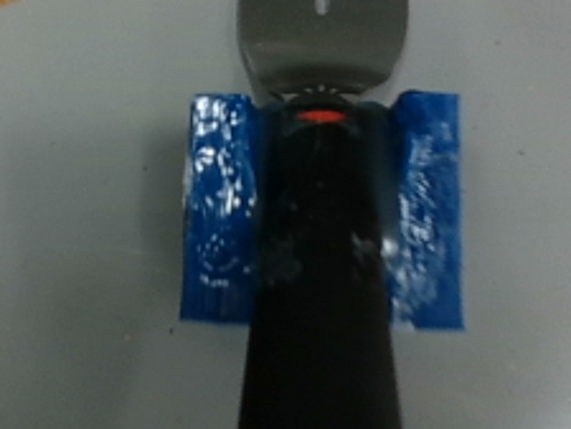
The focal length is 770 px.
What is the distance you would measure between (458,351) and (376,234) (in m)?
0.053

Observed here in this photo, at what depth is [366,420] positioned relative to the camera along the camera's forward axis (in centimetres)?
11.0

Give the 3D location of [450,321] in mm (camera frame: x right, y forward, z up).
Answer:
(28, 135, -18)

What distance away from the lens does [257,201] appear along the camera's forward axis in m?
0.136

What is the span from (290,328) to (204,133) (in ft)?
0.132

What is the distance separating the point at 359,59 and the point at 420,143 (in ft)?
0.188

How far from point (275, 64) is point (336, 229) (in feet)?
0.236

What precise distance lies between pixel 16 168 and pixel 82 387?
0.055m

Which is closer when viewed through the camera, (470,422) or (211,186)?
(211,186)

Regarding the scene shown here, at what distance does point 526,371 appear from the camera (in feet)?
0.560

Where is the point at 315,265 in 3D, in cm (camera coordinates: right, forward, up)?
(0.5, 12.4, -0.8)

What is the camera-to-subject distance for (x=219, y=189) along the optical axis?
0.136m

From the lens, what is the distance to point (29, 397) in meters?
0.171

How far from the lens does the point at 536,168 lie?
184 mm

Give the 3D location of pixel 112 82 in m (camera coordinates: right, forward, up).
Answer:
(-0.043, 0.193, 0.033)

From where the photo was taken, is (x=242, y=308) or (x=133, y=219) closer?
(x=242, y=308)

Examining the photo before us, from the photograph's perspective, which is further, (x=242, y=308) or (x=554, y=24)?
(x=554, y=24)

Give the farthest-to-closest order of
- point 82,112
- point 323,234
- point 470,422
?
point 82,112, point 470,422, point 323,234

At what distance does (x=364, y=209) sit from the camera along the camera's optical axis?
133 mm

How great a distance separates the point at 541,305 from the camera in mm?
175

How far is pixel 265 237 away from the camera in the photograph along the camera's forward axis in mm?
132

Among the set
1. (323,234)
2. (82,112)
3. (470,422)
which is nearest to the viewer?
(323,234)

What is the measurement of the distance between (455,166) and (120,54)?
98mm
